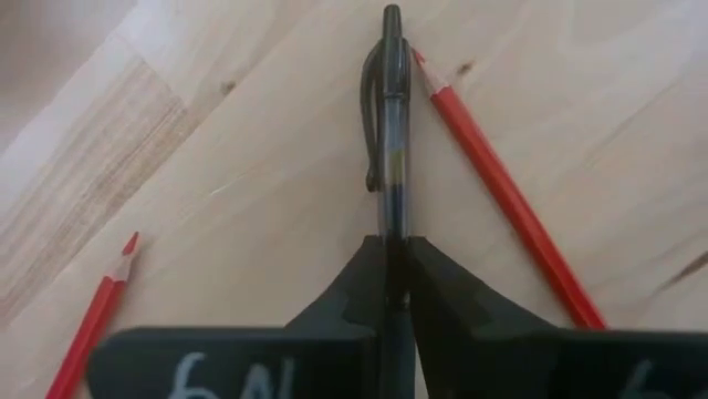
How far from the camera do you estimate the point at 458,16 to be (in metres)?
0.106

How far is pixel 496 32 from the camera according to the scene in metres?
0.105

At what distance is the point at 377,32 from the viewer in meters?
0.109

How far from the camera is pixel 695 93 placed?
0.098 m

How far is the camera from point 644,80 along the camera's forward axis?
0.100m

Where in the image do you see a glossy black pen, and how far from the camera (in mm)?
[389,122], 102 mm

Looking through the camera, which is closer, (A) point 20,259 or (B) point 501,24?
(B) point 501,24

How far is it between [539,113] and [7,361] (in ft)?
0.645

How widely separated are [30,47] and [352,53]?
11.4 cm

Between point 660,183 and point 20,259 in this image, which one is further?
point 20,259

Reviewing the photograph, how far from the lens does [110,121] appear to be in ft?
0.393

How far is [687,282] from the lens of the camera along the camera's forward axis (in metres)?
0.099

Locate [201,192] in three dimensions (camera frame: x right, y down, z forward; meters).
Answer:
(-0.050, -0.002, 0.116)

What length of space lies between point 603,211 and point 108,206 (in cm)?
15.7

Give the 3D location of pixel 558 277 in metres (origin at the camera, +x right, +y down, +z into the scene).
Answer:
(0.058, 0.022, 0.100)

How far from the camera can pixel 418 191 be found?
10.8 cm

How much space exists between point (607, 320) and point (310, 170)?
9.8 cm
